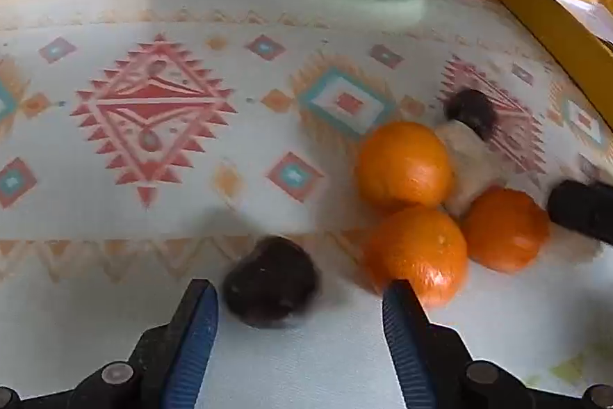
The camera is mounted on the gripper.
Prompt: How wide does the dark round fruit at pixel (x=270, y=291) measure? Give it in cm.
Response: It's about 3cm across.

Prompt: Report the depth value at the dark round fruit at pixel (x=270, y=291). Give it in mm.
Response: Close to 114mm.

